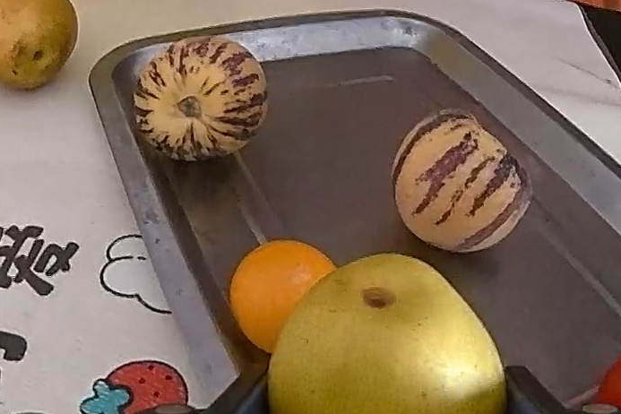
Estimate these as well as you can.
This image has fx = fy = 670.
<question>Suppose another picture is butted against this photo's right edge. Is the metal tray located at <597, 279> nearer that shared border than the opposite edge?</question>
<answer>Yes</answer>
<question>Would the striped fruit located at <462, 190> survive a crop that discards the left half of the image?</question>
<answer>Yes</answer>
